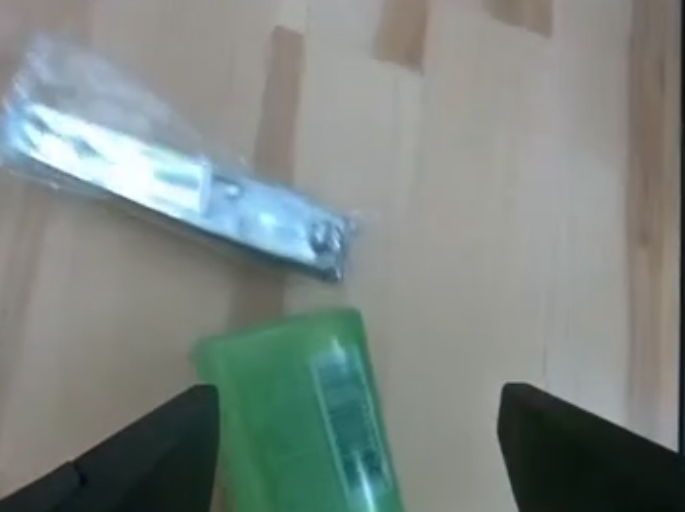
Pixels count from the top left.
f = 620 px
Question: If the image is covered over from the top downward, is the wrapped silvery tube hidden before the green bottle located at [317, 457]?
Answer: yes

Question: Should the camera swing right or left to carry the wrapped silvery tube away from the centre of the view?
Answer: right

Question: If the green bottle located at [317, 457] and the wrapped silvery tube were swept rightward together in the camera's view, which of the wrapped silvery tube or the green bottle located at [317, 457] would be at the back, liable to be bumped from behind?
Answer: the wrapped silvery tube

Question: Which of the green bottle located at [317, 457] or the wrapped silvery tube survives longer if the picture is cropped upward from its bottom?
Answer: the wrapped silvery tube

